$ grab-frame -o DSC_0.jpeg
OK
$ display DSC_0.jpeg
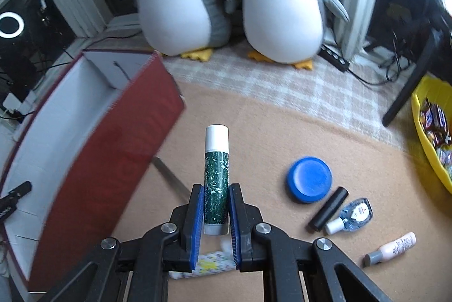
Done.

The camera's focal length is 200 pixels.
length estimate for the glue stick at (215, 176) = 7.1 centimeters.
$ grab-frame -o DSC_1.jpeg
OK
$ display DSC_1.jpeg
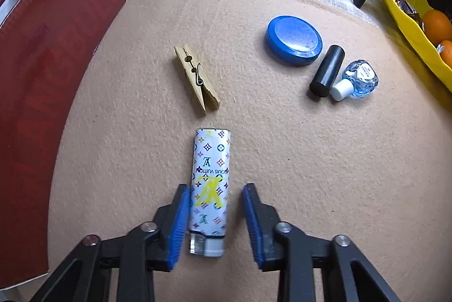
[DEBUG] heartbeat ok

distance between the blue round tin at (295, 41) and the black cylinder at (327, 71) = 3.6 centimeters.
